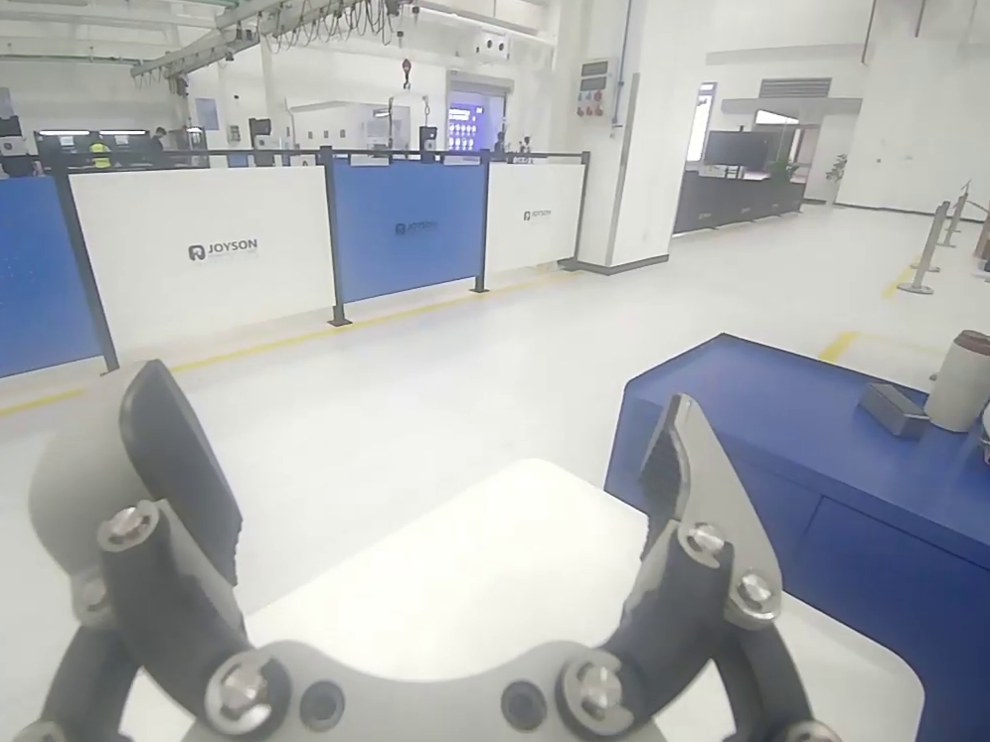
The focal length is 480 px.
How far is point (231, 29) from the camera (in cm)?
508.4
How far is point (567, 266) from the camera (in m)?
4.722
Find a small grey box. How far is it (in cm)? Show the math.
Position in the image: (895, 410)
Edges: (865, 389), (922, 432)
Size in pixels = √((922 − 865)² + (432 − 389)²) = 71 px
True size ≈ 10.5 cm
Distance from the camera = focal length × true size ÷ size in pixels = 480 × 10.5 ÷ 71 = 71.0 cm
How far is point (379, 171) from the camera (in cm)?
329.3
